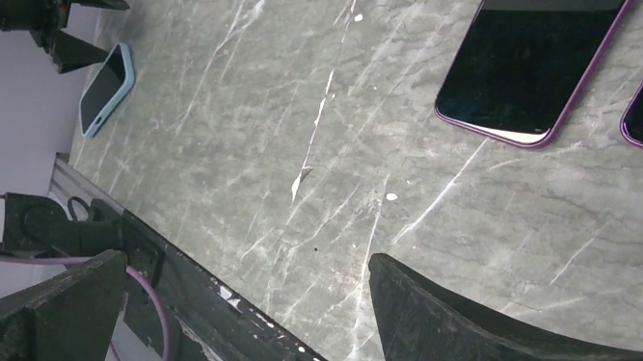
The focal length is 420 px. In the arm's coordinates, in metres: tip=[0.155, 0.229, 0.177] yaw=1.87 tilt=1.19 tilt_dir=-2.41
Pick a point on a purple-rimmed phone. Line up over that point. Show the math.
Purple-rimmed phone: pixel (544, 55)
Where the gripper would land: (441, 260)
Error right in the image ≈ 0.066 m
Error up in the image ≈ 0.111 m
Image right, in the arm's axes = (cos(yaw), sin(yaw)) = (cos(1.87), sin(1.87)) = (-0.295, 0.956)
Image up, in the arm's axes = (-sin(yaw), cos(yaw)) = (-0.956, -0.295)
Move = error right · image right + error up · image up = 0.066 · (-0.295, 0.956) + 0.111 · (-0.956, -0.295) = (-0.126, 0.030) m
Target = tip + move = (0.155, 0.229) + (-0.126, 0.030) = (0.029, 0.259) m
Distance to move = √((-0.126)² + 0.030²) = 0.130 m
Already lined up (within 0.02 m)? 0.130 ≥ 0.02, so no
